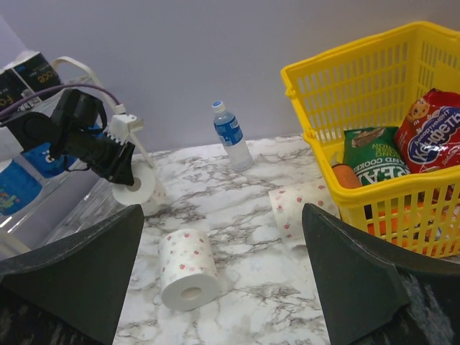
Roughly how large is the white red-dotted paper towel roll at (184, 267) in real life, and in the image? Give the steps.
Actual size ≈ 14.9 cm
Edges: (176, 231), (194, 307)
Apparent size = √((194 − 176)² + (307 − 231)²) = 78 px
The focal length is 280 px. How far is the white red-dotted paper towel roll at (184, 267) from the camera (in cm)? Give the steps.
Depth = focal length × actual size / apparent size = 280 × 14.9 / 78 = 53.5 cm
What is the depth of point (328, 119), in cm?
72.4
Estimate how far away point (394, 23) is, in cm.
62.0
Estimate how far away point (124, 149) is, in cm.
62.0
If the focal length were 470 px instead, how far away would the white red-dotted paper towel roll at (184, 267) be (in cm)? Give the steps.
Depth = focal length × actual size / apparent size = 470 × 14.9 / 78 = 89.8 cm
